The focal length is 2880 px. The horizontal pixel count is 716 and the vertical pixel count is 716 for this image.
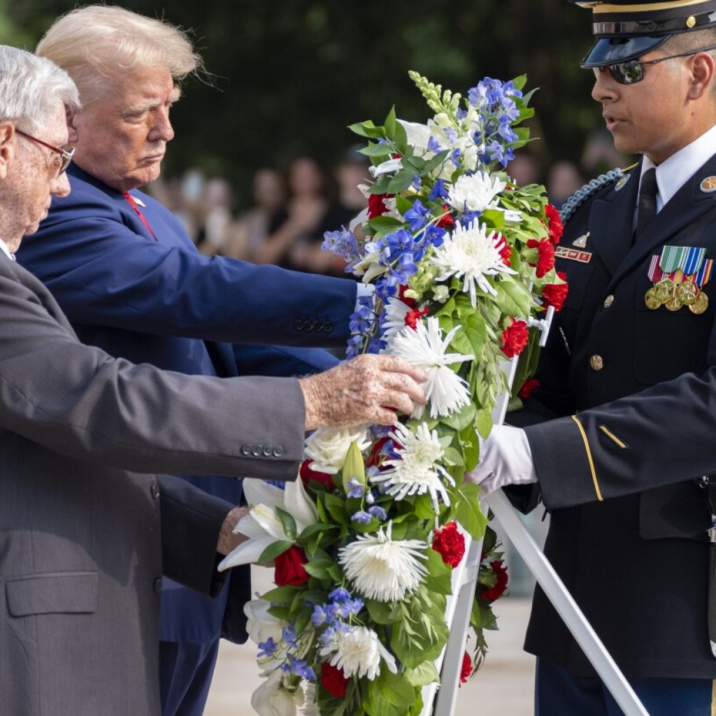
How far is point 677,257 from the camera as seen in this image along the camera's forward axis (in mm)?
6645

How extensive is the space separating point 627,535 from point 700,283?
0.64 metres

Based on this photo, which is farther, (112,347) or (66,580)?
(112,347)

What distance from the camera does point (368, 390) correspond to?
573cm

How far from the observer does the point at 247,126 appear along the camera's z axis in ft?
84.8

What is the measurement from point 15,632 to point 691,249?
1918 millimetres

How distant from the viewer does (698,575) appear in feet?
21.5

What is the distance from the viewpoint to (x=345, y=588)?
5.85 meters

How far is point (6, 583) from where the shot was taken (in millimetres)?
5641

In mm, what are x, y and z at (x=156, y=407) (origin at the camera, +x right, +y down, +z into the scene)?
(-394, 97, 5648)

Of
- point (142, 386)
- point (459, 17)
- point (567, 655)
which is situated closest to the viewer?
point (142, 386)

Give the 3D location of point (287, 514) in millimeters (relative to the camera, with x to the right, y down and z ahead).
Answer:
(-148, 325, 6004)

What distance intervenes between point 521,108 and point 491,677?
7.27 meters

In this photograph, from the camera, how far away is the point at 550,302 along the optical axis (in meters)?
6.43

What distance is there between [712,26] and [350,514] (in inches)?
64.4

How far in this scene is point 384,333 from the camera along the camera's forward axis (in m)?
6.07

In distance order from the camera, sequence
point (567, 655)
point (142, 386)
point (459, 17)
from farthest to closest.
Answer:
point (459, 17)
point (567, 655)
point (142, 386)

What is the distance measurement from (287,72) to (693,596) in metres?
19.6

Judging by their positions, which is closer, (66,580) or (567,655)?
(66,580)

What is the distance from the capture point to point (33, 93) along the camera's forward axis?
5.91 m

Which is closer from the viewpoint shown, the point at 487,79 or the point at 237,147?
the point at 487,79

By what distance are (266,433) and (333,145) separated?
1963 cm

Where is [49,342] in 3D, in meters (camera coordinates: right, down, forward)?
(-0.60, -0.03, 5.61)
